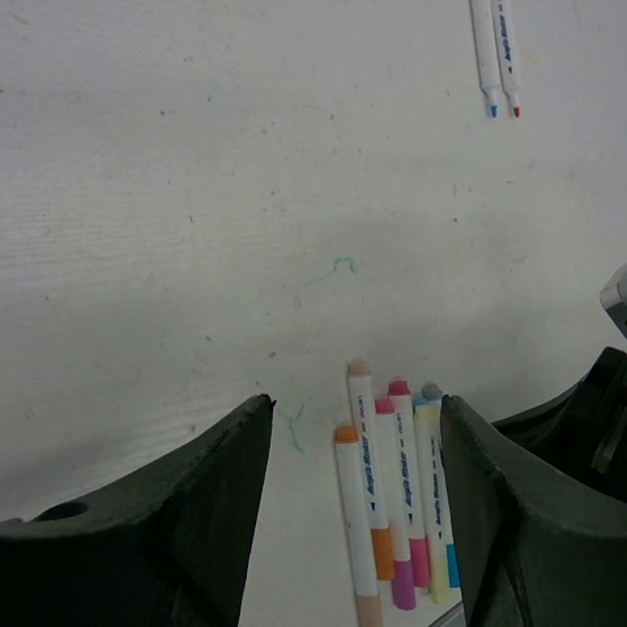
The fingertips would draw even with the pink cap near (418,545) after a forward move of 0.7 inches.
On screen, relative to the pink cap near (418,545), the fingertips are higher.
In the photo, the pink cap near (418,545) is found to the right of the gripper.
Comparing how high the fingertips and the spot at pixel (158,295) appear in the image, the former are lower.
